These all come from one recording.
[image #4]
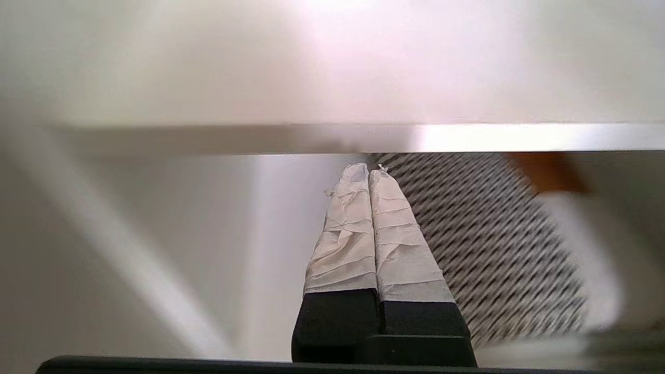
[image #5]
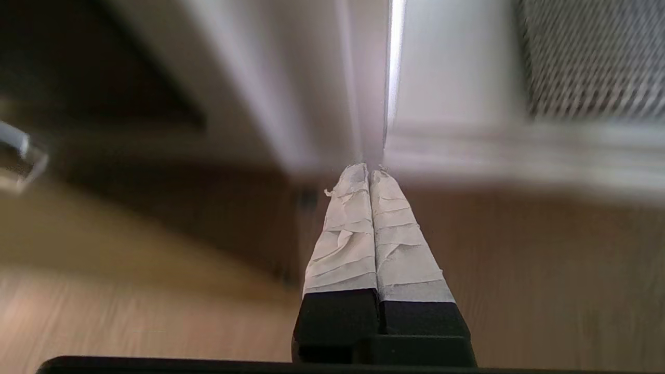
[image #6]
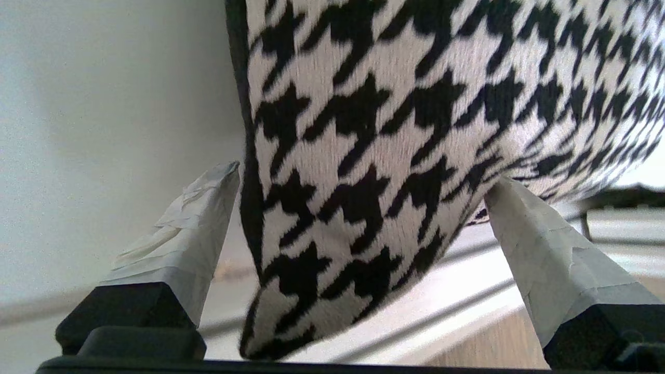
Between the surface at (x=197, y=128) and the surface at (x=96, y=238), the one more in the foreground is the surface at (x=96, y=238).
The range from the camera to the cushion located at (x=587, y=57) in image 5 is 61.6 cm.
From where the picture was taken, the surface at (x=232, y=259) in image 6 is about 17.4 cm away.
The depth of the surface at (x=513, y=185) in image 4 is 58.3 cm.
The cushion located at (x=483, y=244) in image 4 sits 52.2 cm from the camera.
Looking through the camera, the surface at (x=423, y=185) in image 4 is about 60.6 cm away.
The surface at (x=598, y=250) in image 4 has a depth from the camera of 50.3 cm.
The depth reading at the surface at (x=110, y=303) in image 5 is 74.4 cm.
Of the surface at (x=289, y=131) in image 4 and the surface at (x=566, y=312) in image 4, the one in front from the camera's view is the surface at (x=289, y=131) in image 4.
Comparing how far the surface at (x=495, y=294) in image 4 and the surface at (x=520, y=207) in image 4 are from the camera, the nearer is the surface at (x=495, y=294) in image 4.
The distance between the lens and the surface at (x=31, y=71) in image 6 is 13.1 cm.
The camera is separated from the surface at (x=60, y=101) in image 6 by 13.6 cm.
